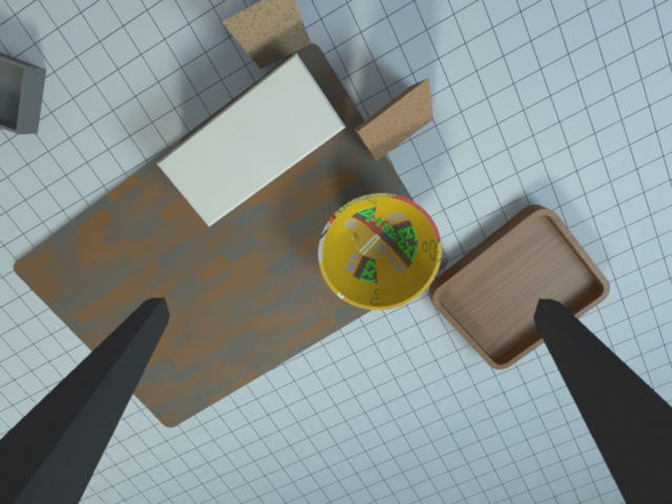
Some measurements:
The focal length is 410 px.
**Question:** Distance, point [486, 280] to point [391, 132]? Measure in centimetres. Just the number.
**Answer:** 15.0

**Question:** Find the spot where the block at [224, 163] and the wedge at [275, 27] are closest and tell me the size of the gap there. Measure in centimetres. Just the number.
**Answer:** 0.9

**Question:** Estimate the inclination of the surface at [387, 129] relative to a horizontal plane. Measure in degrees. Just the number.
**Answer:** 63

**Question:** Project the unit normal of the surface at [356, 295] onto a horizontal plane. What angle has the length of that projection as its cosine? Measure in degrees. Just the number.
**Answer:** 27

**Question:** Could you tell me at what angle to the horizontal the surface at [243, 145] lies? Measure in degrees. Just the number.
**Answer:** 0

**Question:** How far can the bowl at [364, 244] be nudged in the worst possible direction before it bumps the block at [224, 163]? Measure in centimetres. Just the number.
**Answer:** 4.1

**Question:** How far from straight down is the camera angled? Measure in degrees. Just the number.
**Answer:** 18

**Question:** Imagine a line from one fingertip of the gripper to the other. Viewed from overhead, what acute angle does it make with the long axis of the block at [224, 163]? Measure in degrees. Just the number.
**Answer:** 34

